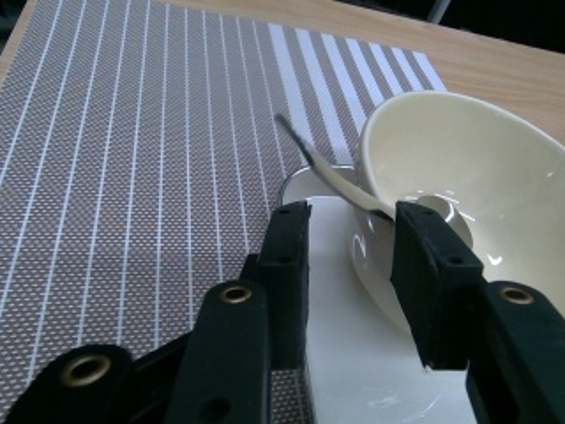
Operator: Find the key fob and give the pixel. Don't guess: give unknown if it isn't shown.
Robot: unknown
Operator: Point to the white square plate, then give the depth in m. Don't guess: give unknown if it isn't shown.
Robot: (338, 345), 0.160m
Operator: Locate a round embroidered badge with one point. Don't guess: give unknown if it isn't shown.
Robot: unknown
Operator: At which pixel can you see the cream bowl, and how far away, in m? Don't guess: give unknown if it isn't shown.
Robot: (512, 204), 0.189m
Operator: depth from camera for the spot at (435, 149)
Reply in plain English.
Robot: The camera is 0.188m from the spot at (435, 149).
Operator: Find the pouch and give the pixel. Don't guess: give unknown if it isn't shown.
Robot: unknown
